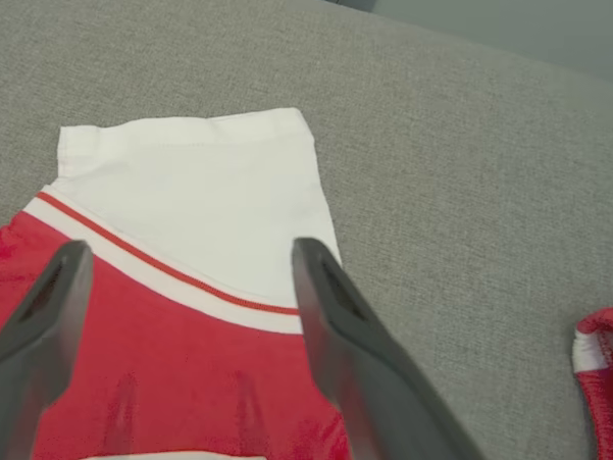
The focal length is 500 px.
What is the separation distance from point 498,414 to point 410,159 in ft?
0.436

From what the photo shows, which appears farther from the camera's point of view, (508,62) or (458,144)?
(508,62)

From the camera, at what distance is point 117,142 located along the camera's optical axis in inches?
9.64

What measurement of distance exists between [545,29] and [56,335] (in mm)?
693

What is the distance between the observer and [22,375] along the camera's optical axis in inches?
2.69

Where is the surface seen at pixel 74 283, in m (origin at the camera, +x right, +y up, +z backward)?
(-0.042, -0.010, -0.087)

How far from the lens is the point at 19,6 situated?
282mm

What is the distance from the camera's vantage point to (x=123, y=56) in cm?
28.4

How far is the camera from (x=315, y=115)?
0.299 meters

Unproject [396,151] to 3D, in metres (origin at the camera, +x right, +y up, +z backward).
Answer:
(0.048, 0.044, -0.302)

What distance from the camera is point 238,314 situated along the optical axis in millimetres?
226

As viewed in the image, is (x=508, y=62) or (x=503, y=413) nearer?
(x=503, y=413)

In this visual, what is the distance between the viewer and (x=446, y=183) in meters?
0.300

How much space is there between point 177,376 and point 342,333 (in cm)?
14.0

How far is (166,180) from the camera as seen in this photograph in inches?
9.60

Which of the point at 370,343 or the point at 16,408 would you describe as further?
the point at 370,343

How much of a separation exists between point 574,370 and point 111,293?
0.698ft
